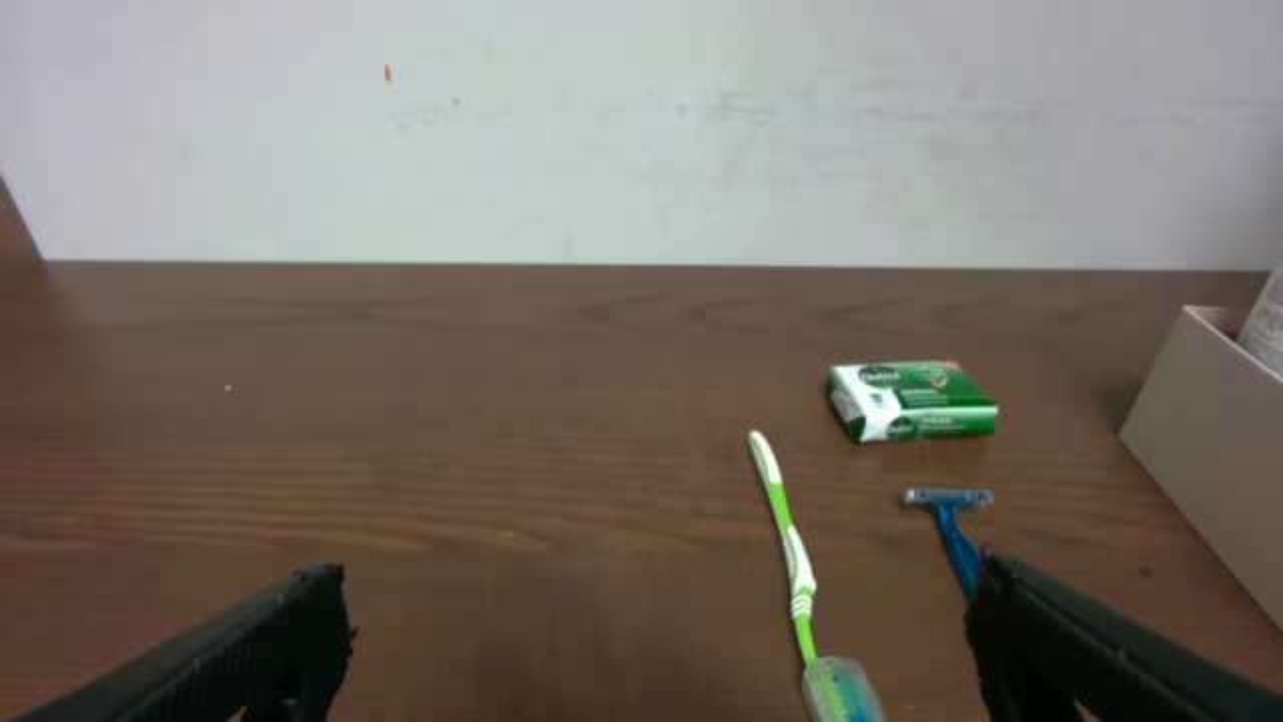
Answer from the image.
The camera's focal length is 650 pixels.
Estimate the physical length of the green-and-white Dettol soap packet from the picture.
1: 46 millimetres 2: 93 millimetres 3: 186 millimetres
2
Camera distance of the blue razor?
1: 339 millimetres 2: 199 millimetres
1
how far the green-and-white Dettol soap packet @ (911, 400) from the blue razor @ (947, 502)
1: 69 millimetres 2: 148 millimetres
1
